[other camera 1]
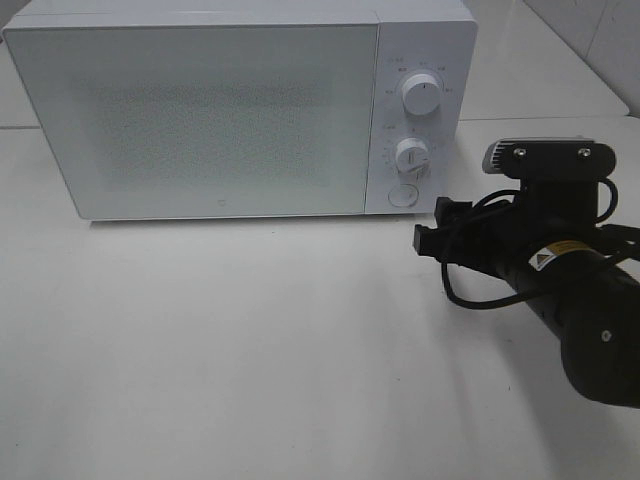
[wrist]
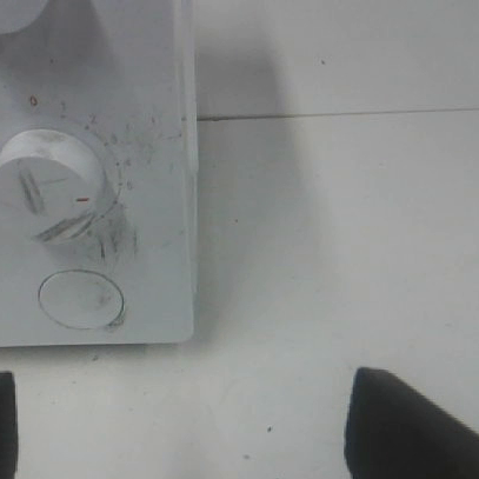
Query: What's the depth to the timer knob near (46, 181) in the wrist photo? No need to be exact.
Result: approximately 19 centimetres
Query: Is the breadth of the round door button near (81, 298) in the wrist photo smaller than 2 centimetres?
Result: no
